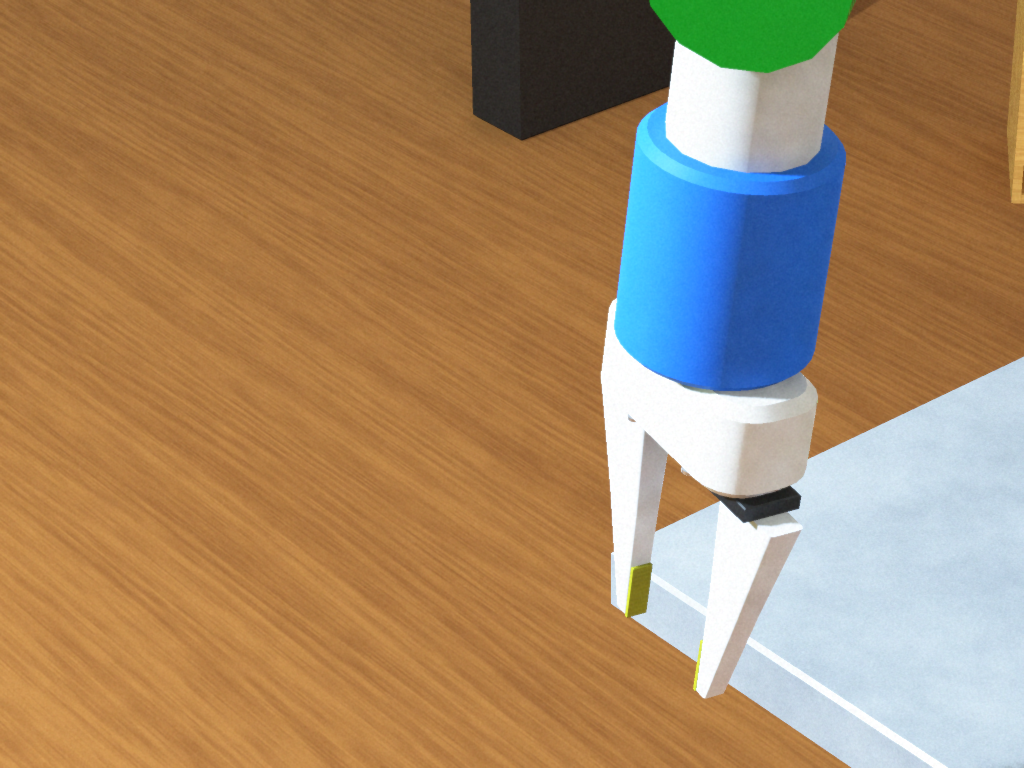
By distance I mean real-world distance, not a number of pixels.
line length pixel column 44, row 455 to pixel column 157, row 152 ... 1.9 ft
estimated 3D distance, pixel column 232, row 102 to pixel column 910, row 298 ... 2.7 ft
distance pixel column 957, row 271 to pixel column 287, row 198 ... 2.2 ft
